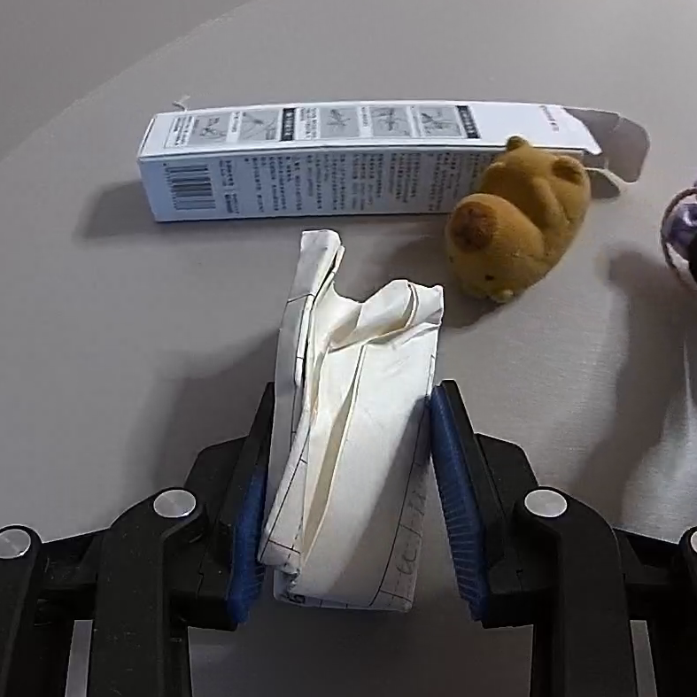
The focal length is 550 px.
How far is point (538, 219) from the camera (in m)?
0.137
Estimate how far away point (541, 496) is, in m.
0.077
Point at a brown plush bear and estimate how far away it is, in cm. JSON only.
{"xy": [520, 220], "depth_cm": 13.4}
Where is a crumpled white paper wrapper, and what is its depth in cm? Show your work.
Location: (360, 370)
Endpoints: (273, 414), (426, 429)
Size in pixels = √((426 − 273)² + (429 − 414)²) = 154 px
True size ≈ 3.1 cm
Depth = focal length × true size ÷ size in pixels = 550 × 3.1 ÷ 154 = 11.1 cm
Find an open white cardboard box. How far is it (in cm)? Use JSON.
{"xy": [343, 158], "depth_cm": 15.8}
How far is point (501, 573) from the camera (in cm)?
6.7
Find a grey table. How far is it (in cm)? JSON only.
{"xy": [6, 290], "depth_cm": 15.3}
